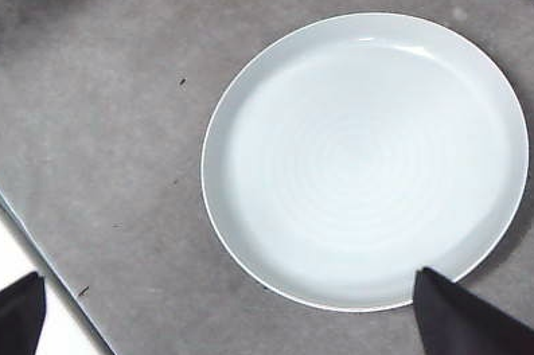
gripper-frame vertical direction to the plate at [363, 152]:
down
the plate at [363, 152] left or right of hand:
right
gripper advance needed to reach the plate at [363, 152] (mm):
234
